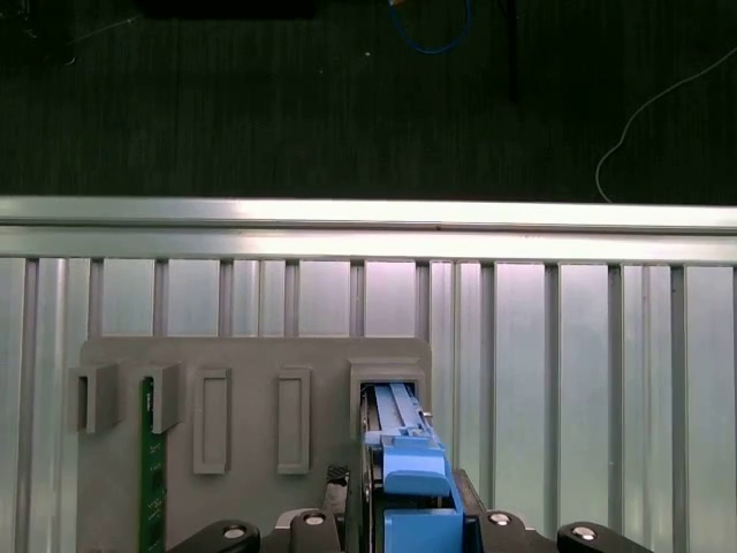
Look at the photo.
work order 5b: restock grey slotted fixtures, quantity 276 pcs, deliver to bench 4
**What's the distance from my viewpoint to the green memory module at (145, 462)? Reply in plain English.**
Somewhere near 24.2 centimetres.

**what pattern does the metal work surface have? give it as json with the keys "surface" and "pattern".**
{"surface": "silvery metal", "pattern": "parallel straight grooves"}

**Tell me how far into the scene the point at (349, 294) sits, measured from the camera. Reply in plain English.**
The camera is 27.5 centimetres from the point at (349, 294).

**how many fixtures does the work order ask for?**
276 pcs

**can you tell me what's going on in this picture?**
a black gripper is at a blue part sitting in a grey holder that also has a green circuit board in it, all on a grooved metal surface with a dark area behind.

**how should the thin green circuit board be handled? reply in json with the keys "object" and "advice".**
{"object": "green circuit board", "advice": "hold it by the edges, avoid touching the contacts, and pull it straight out of its slot without bending it"}

